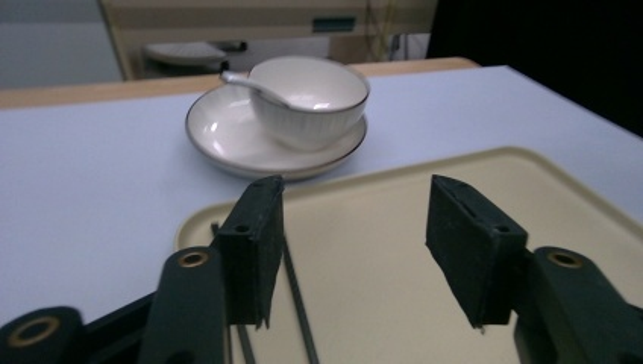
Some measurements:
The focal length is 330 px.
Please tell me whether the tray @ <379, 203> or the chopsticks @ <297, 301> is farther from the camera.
tray
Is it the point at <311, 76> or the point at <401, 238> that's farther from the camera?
point at <311, 76>
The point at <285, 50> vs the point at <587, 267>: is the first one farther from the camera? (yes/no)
yes
